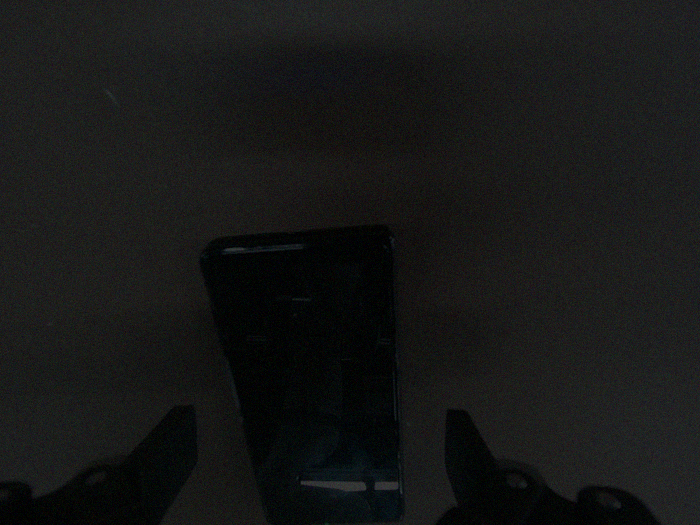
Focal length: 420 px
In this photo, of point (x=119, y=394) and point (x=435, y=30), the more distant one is point (x=119, y=394).
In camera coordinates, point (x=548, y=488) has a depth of 10.6 cm.
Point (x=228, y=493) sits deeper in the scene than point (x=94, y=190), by 7.4 cm.
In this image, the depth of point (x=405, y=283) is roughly 17.0 cm.
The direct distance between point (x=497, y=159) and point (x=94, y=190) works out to 14.3 cm.
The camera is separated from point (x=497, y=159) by 14.8 cm.
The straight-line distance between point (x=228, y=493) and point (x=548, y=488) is 17.7 cm.
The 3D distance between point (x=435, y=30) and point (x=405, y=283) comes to 9.0 cm.
